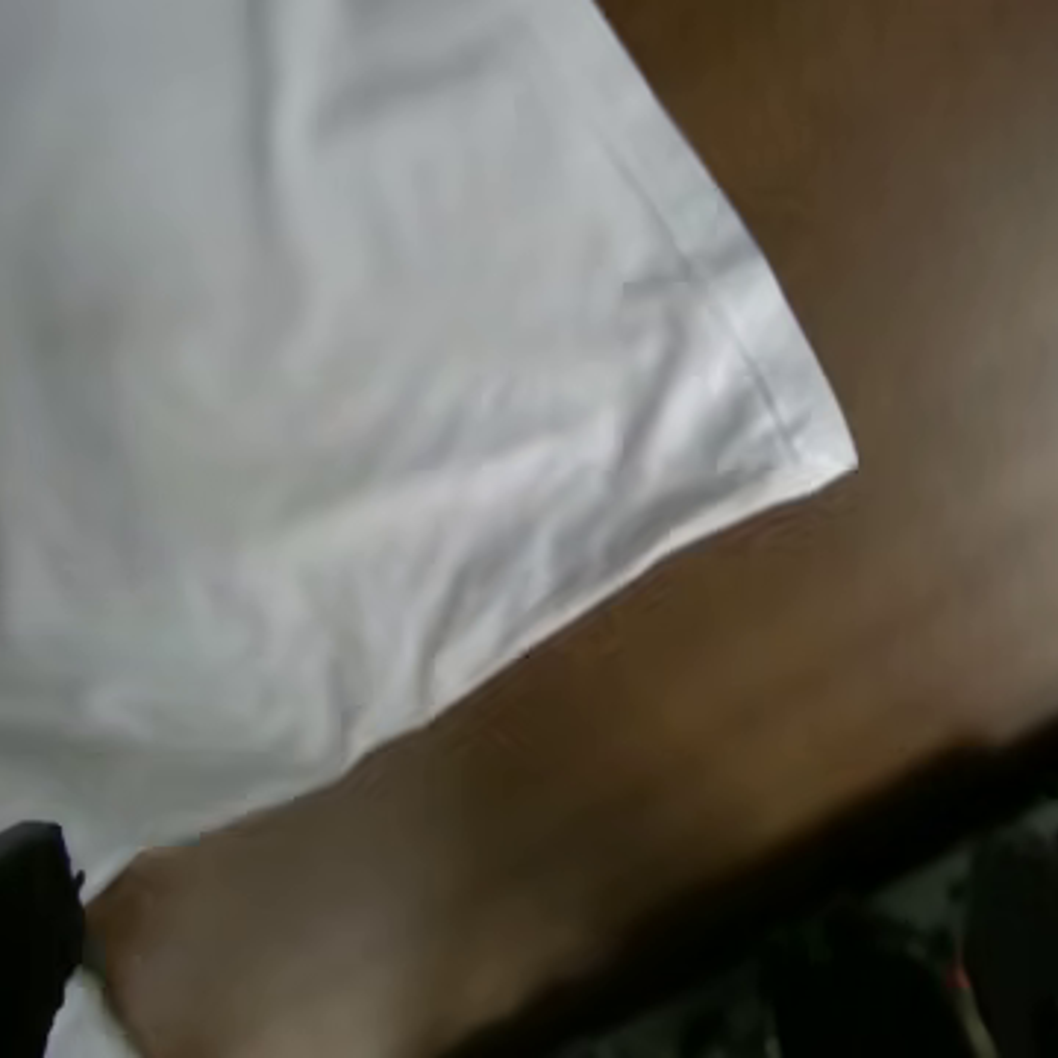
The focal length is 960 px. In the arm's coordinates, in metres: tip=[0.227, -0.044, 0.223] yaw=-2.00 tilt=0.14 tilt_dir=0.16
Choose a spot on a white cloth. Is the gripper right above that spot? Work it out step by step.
White cloth: pixel (198, 348)
Where the gripper would land: (580, 422)
Offset right in the picture ≈ -0.126 m
Offset up in the picture ≈ 0.021 m
Picture right, in the arm's axes = (cos(yaw), sin(yaw)) = (cos(-2.00), sin(-2.00)) = (-0.416, -0.909)
Picture up, in the arm's axes = (-sin(yaw), cos(yaw)) = (0.909, -0.416)
Move = offset right * picture right + offset up * picture up = -0.126 * (-0.416, -0.909) + 0.021 * (0.909, -0.416) = (0.072, 0.106) m
Target = tip + move = (0.227, -0.044) + (0.072, 0.106) = (0.299, 0.062) m
Length of the move = sqrt(0.072^2 + 0.106^2) = 0.128 m
Lined up (within 0.02 m)? 0.128 >= 0.02, so no
